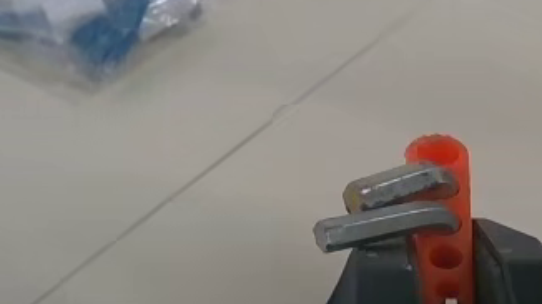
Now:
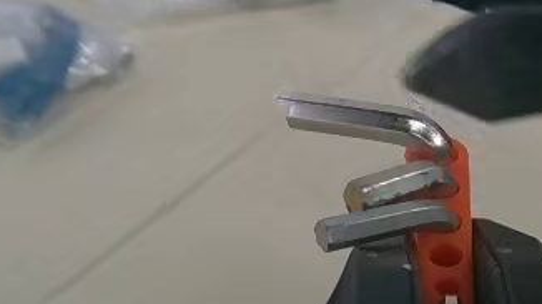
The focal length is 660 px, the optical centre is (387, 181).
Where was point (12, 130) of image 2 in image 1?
[95, 75]
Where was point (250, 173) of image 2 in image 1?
[313, 116]
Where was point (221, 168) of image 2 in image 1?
[287, 111]
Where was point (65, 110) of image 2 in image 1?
[141, 58]
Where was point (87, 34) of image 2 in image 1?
out of view
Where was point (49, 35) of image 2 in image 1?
out of view
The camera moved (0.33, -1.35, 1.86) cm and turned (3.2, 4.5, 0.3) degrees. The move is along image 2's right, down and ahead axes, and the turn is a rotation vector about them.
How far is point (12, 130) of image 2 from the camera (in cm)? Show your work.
Match in image 1: (95, 75)
Lens distortion: too large to triangulate
Depth by eye ≈ 39.4 cm
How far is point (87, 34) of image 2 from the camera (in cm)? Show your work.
Match in image 1: out of view, so can't triangulate
Depth by eye ≈ 44.8 cm
